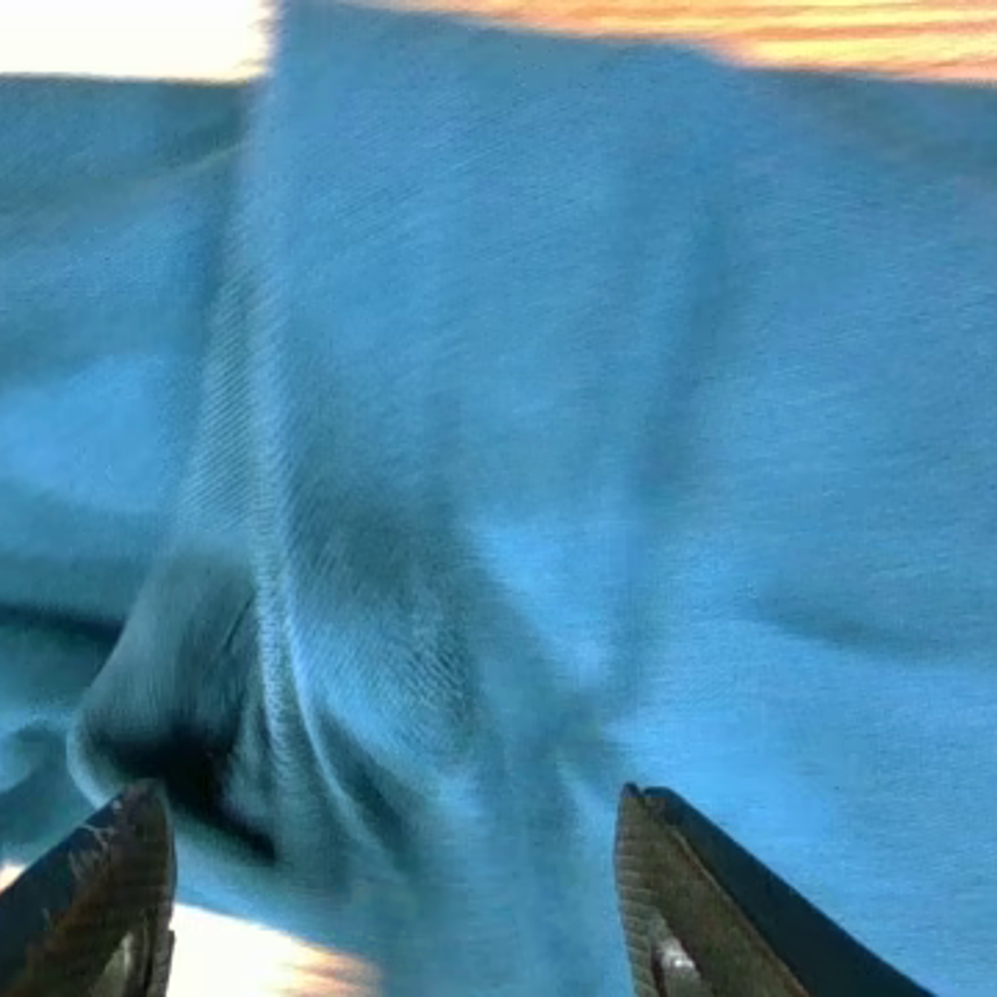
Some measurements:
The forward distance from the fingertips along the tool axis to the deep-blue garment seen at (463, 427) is 7.7cm.
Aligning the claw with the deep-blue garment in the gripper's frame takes 0.8cm to the right and 1.6cm up.
